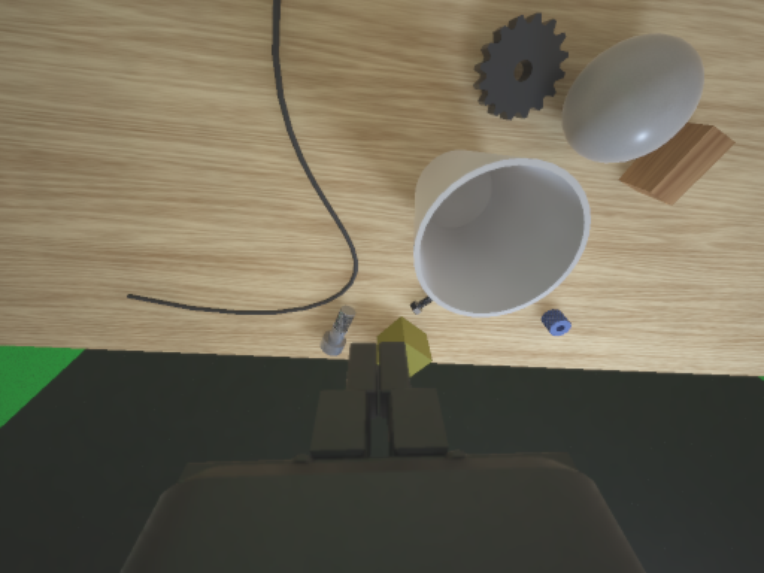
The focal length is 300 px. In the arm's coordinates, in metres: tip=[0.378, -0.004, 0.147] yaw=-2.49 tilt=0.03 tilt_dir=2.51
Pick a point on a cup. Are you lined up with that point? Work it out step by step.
Cup: at (496, 230)
Where the gripper would land: (373, 211)
Error right in the picture ≈ 0.093 m
Error up in the picture ≈ -0.004 m
Picture right, in the arm's axes = (cos(yaw), sin(yaw)) = (cos(-2.49), sin(-2.49)) = (-0.795, -0.606)
Picture up, in the arm's axes = (-sin(yaw), cos(yaw)) = (0.606, -0.795)
Move = error right · picture right + error up · picture up = 0.093 · (-0.795, -0.606) + (-0.004) · (0.606, -0.795) = (-0.076, -0.053) m
Goal = tip + move = (0.378, -0.004) + (-0.076, -0.053) = (0.302, -0.057) m
Length of the move = √((-0.076)² + (-0.053)²) = 0.093 m
Lined up (within 0.02 m)? 0.093 ≥ 0.02, so no
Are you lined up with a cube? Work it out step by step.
Cube: at (412, 340)
Where the gripper would land: (373, 211)
Error right in the picture ≈ 0.036 m
Error up in the picture ≈ -0.121 m
Picture right, in the arm's axes = (cos(yaw), sin(yaw)) = (cos(-2.49), sin(-2.49)) = (-0.795, -0.606)
Picture up, in the arm's axes = (-sin(yaw), cos(yaw)) = (0.606, -0.795)
Move = error right · picture right + error up · picture up = 0.036 · (-0.795, -0.606) + (-0.121) · (0.606, -0.795) = (-0.102, 0.074) m
Goal = tip + move = (0.378, -0.004) + (-0.102, 0.074) = (0.276, 0.070) m
Length of the move = √((-0.102)² + 0.074²) = 0.126 m
Lined up (within 0.02 m)? 0.126 ≥ 0.02, so no
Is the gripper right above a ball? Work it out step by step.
Ball: at (633, 97)
Where the gripper would land: (373, 211)
Error right in the picture ≈ 0.138 m
Error up in the picture ≈ 0.082 m
Picture right, in the arm's axes = (cos(yaw), sin(yaw)) = (cos(-2.49), sin(-2.49)) = (-0.795, -0.606)
Picture up, in the arm's axes = (-sin(yaw), cos(yaw)) = (0.606, -0.795)
Move = error right · picture right + error up · picture up = 0.138 · (-0.795, -0.606) + 0.082 · (0.606, -0.795) = (-0.060, -0.149) m
Goal = tip + move = (0.378, -0.004) + (-0.060, -0.149) = (0.318, -0.153) m
Length of the move = √((-0.060)² + (-0.149)²) = 0.161 m
Lined up (within 0.02 m)? 0.161 ≥ 0.02, so no
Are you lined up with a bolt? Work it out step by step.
Bolt: at (420, 305)
Where the gripper would land: (373, 211)
Error right in the picture ≈ 0.044 m
Error up in the picture ≈ -0.093 m
Picture right, in the arm's axes = (cos(yaw), sin(yaw)) = (cos(-2.49), sin(-2.49)) = (-0.795, -0.606)
Picture up, in the arm's axes = (-sin(yaw), cos(yaw)) = (0.606, -0.795)
Move = error right · picture right + error up · picture up = 0.044 · (-0.795, -0.606) + (-0.093) · (0.606, -0.795) = (-0.091, 0.047) m
Goal = tip + move = (0.378, -0.004) + (-0.091, 0.047) = (0.287, 0.043) m
Length of the move = √((-0.091)² + 0.047²) = 0.102 m
Lined up (within 0.02 m)? 0.102 ≥ 0.02, so no
